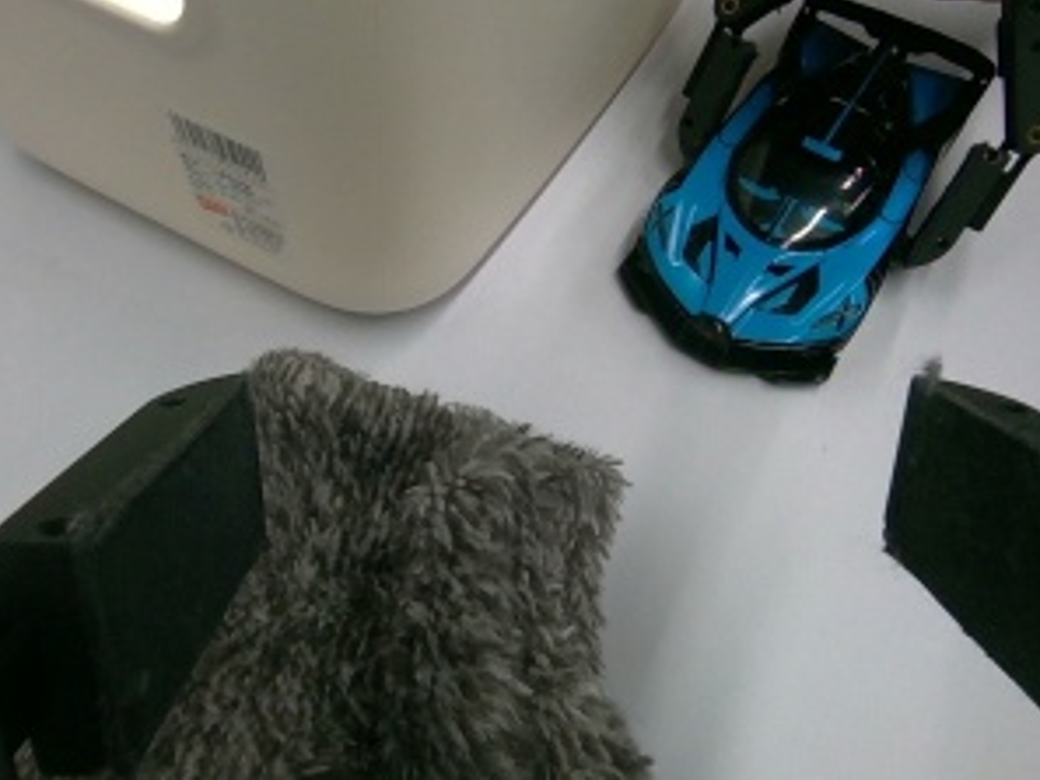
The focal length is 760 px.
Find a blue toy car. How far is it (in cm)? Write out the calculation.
Location: (772, 229)
Opposite edges: (711, 138), (900, 238)
Apparent span = sqrt((900 - 711)**2 + (238 - 138)**2) = 214 px
Real span ~ 6.3 cm
Depth = focal length * real span / apparent span = 760 * 6.3 / 214 = 22.4 cm
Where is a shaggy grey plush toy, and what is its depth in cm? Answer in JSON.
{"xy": [400, 662], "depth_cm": 10.2}
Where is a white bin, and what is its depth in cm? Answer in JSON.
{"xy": [323, 99], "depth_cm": 14.1}
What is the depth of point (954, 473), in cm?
8.7
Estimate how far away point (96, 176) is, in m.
0.21
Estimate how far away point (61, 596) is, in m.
0.06
